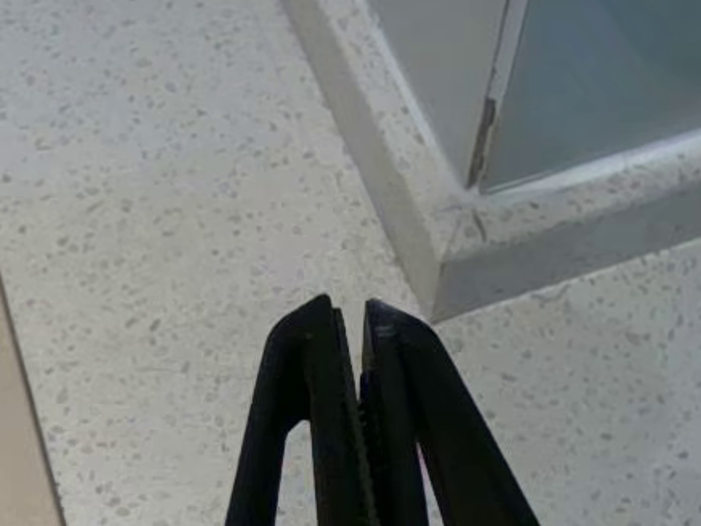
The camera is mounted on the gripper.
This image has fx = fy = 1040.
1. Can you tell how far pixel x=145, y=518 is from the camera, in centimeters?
approx. 30.8 cm
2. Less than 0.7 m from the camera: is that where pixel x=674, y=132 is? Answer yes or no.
yes
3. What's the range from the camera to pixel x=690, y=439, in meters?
approx. 0.330 m
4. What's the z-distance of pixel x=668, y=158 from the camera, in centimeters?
approx. 34.2 cm
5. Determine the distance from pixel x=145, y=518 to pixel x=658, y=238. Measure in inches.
approx. 7.6 in
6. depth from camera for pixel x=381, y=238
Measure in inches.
approx. 14.3 in
